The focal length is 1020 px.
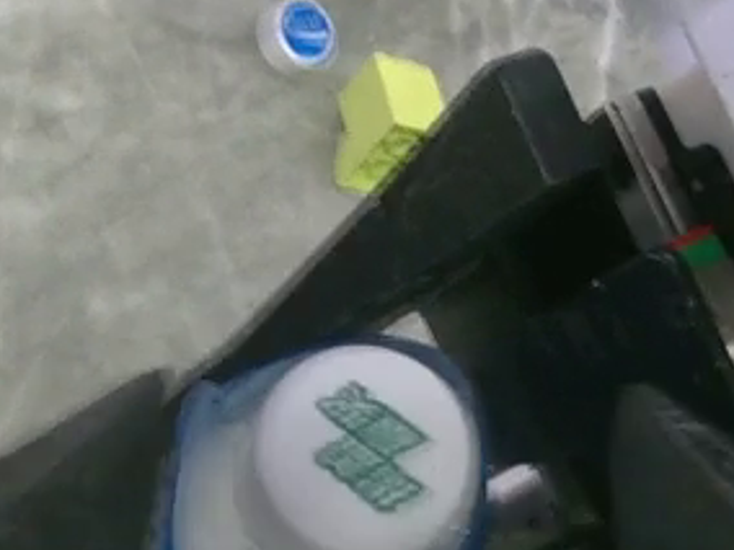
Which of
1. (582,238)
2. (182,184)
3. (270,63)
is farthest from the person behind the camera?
(270,63)

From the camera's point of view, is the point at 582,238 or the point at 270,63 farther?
the point at 270,63

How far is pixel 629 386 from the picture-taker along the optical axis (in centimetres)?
14.5

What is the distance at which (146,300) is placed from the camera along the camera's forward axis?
399mm

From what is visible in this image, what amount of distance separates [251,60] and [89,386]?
15.2cm

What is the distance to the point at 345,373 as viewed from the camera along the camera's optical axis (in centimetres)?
13.6

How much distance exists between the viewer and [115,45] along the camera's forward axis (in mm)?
400

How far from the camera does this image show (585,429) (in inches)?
6.77

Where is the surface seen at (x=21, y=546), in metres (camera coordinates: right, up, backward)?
(-0.032, -0.025, -0.095)

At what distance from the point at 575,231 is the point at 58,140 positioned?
0.269 m

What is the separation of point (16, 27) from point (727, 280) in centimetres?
31.1

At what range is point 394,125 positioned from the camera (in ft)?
1.384

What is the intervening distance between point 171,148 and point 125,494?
299 millimetres

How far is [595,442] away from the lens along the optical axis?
6.69 inches

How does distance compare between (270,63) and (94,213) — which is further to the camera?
(270,63)

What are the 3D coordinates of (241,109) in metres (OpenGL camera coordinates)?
(-0.052, 0.069, -0.430)

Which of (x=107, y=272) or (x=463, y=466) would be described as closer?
(x=463, y=466)

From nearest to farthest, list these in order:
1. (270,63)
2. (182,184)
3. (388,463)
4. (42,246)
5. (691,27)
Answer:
(691,27)
(388,463)
(42,246)
(182,184)
(270,63)

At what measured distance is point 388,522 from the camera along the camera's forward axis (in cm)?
13.1

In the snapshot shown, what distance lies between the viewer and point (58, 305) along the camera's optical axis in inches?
14.94

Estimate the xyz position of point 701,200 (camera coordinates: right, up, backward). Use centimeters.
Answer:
(5.0, 1.1, -14.7)

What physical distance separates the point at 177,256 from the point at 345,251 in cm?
24.7

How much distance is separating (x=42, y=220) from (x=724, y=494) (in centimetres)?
32.4
